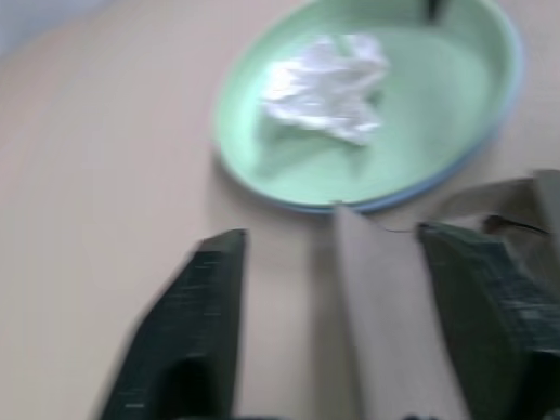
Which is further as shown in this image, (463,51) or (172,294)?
(463,51)

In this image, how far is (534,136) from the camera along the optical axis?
0.722ft

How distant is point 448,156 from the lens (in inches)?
8.59

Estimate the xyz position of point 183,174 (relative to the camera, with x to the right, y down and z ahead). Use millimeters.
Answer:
(-73, -27, 327)

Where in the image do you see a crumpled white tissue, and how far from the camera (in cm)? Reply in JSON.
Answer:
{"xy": [325, 86], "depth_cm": 27.7}

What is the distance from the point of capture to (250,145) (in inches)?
11.41

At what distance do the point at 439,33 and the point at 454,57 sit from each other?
2.6 cm

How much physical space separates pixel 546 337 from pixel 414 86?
23.0 centimetres

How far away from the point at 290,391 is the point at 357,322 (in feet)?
0.212

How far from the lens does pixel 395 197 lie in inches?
8.61

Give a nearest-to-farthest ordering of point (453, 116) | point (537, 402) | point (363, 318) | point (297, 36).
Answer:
point (537, 402)
point (363, 318)
point (453, 116)
point (297, 36)

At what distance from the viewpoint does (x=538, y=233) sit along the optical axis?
0.598 feet

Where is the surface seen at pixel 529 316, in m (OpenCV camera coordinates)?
(0.038, 0.016, 0.064)

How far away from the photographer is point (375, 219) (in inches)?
9.08

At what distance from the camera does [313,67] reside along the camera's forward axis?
0.289m

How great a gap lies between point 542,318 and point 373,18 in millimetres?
292

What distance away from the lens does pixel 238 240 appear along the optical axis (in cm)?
9.1

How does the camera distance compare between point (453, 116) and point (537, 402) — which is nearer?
point (537, 402)
